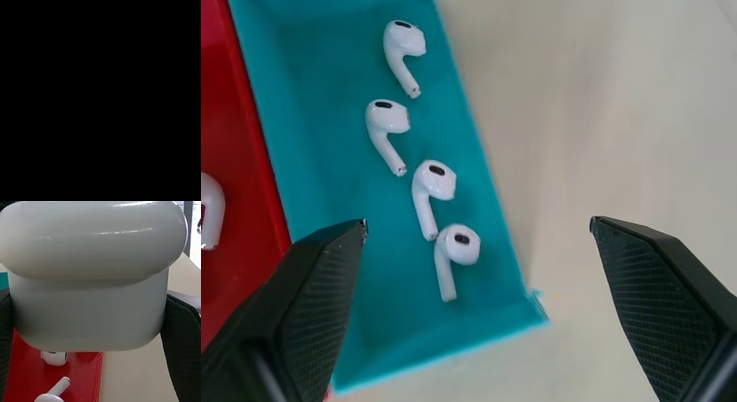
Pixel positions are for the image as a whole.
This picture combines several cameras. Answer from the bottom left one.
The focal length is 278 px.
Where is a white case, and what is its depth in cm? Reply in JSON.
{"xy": [88, 276], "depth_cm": 7.5}
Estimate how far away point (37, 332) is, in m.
0.089
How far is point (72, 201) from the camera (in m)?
0.078
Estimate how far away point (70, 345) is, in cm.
8.9
